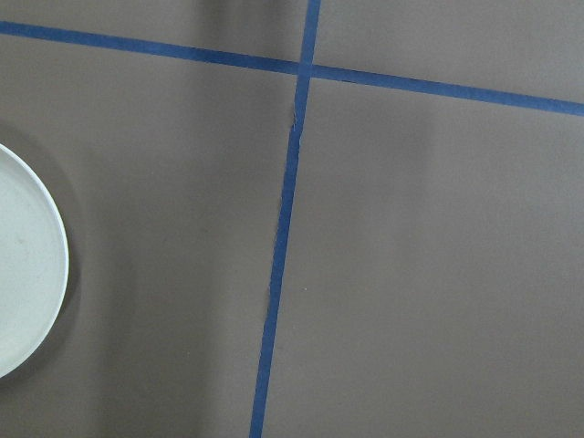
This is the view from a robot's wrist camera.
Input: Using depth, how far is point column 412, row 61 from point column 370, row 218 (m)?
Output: 0.131
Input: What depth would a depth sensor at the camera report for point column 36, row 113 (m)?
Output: 0.334
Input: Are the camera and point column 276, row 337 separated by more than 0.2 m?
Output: Yes.
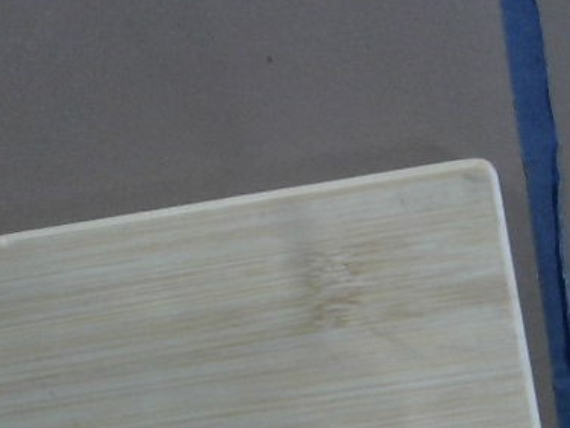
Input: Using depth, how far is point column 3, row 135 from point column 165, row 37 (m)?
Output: 0.050
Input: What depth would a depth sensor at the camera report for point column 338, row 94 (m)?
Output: 0.186
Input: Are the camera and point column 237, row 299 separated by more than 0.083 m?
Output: Yes.
